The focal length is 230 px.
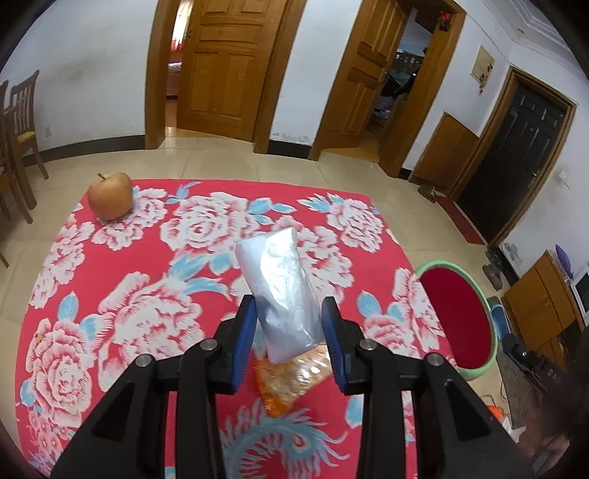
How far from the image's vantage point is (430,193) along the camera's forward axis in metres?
1.951

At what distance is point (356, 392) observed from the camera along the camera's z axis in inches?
2.53

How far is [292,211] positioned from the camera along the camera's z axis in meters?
0.346

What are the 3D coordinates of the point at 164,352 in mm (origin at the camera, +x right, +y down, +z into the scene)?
(-115, 98, 164)

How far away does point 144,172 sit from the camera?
3.941 ft

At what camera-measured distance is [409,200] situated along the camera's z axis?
1819 millimetres

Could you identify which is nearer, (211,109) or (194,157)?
(194,157)

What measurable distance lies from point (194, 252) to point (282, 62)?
1.535m

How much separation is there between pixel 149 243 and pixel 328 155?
78.32 inches

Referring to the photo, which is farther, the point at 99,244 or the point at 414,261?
the point at 414,261

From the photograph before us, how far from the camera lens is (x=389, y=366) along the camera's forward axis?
0.208 ft

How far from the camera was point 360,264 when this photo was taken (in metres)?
0.305

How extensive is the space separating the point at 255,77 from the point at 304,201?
5.227 feet

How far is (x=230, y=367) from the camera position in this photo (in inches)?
2.67

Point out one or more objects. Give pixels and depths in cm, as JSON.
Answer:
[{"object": "red floral tablecloth", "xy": [147, 280], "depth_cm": 20.7}, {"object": "apple", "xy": [110, 196], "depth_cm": 21.6}, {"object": "orange snack wrapper", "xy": [295, 380], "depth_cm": 16.3}]

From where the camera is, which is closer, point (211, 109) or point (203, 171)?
point (203, 171)

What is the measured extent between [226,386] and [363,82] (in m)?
2.362

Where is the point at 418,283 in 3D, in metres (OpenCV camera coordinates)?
(0.194, 0.061, 0.306)
